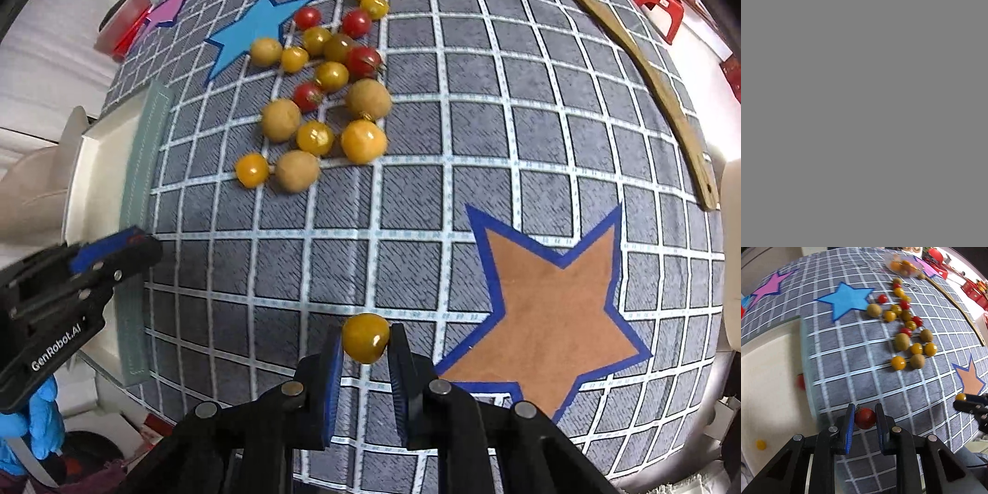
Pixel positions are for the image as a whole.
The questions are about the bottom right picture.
How far does the red tomato at <865, 417> lie from the point of view of this shot, in m? Answer in JSON.
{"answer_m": 0.104}
Say the depth of the white tray at <768, 353>. (Unit: m) Answer in JSON.
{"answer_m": 0.160}
If you measured straight from the red tomato at <865, 417> to the white tray at <768, 353> with a ruler, what would you get, in m? Answer in JSON.
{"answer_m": 0.200}
Give me the depth of the spot at <904, 441>. (Unit: m) Answer in JSON.
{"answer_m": 0.061}
Between the spot at <947, 371> and the spot at <890, 437>, how far is it, in m? Answer in JSON.
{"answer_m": 0.185}
What's the straight distance from the spot at <797, 418> over to the spot at <904, 441>, in m? Answer in JSON.
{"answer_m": 0.149}
How far into the scene is the spot at <947, 371>, counting from the camera, in m? Answer in JSON.
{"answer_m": 0.183}
What depth does the camera see the spot at <797, 418> at, in m? Answer in JSON.
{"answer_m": 0.140}
